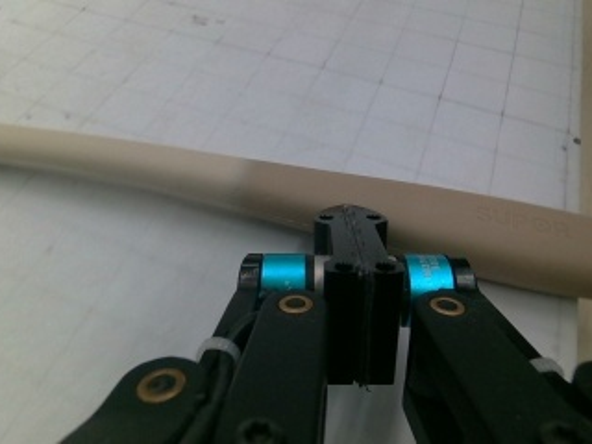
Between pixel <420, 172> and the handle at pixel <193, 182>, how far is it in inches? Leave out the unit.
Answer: 2.9
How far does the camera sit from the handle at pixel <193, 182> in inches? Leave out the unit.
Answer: 4.2
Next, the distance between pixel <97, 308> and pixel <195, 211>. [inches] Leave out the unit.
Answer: 1.5
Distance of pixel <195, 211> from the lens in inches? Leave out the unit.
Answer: 5.0
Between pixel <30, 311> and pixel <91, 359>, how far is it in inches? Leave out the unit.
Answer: 0.9
